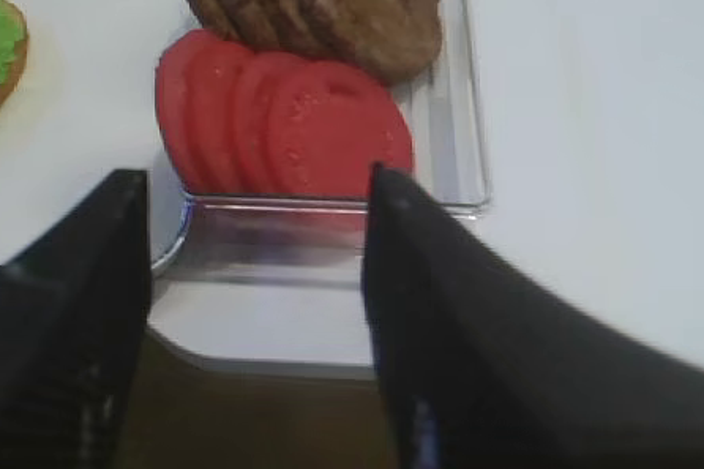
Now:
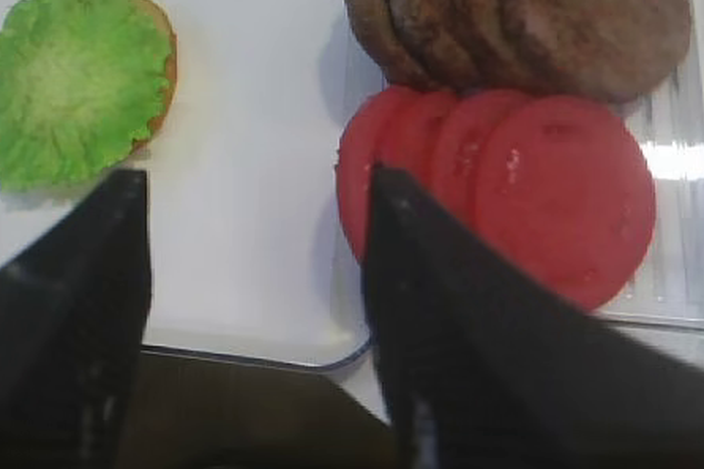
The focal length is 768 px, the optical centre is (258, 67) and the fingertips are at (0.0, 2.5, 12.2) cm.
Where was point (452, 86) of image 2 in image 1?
[257, 51]
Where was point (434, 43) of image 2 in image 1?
[246, 6]
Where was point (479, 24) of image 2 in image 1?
[281, 1]
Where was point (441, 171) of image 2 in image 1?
[241, 101]
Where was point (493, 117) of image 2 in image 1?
[287, 71]
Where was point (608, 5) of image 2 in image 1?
[379, 8]
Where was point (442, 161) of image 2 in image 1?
[242, 90]
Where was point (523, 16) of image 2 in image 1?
out of view
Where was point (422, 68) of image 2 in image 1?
[235, 30]
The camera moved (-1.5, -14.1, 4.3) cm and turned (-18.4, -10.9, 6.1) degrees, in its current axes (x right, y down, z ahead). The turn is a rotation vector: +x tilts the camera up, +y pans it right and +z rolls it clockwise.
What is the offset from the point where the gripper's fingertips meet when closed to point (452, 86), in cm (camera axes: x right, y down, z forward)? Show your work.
Match in image 1: (257, 51)
Lens distortion: small
With the camera's turn undone = (257, 51) rotated by (18.4, 10.9, -6.1) degrees = (395, -217)
Parallax in y = -217 - 86 = -303 px
Pixels from centre = -217 - 67 = -284 px
Depth = (focal length * move down - pixels from centre * move ahead) / parallax = (768 * (-14.1) - (-284) * 4.3) / (-303) = (-10828.8 - (-1221.2)) / (-303) = -9607.6 / (-303) = 31.7 cm
Right of the camera = (x - centre x) * depth / focal length = (452 - 258) * 31.7 / 768 = 8.0 cm
Down from the camera = (y - centre y) * depth / focal length = (86 - 67) * 31.7 / 768 = 0.8 cm
From the fingertips = (right, down, depth) - fingertips = (8.0, 0.8, 31.7) - (0.0, 2.5, 12.2) = (8.0, -1.7, 19.5) cm
Would closing now pinch that exact spot? no
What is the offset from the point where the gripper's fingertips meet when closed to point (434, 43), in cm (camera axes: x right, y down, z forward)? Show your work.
Match in image 1: (246, 6)
Lens distortion: small
With the camera's turn undone = (246, 6) rotated by (18.4, 10.9, -6.1) degrees = (378, -268)
Parallax in y = -268 - 43 = -311 px
Pixels from centre = -268 - 67 = -335 px
Depth = (focal length * move down - pixels from centre * move ahead) / parallax = (768 * (-14.1) - (-335) * 4.3) / (-311) = (-10828.8 - (-1440.5)) / (-311) = -9388.3 / (-311) = 30.2 cm
Right of the camera = (x - centre x) * depth / focal length = (434 - 258) * 30.2 / 768 = 6.9 cm
Down from the camera = (y - centre y) * depth / focal length = (43 - 67) * 30.2 / 768 = -0.9 cm
From the fingertips = (right, down, depth) - fingertips = (6.9, -0.9, 30.2) - (0.0, 2.5, 12.2) = (6.9, -3.4, 18.0) cm
Would closing now pinch that exact spot? no
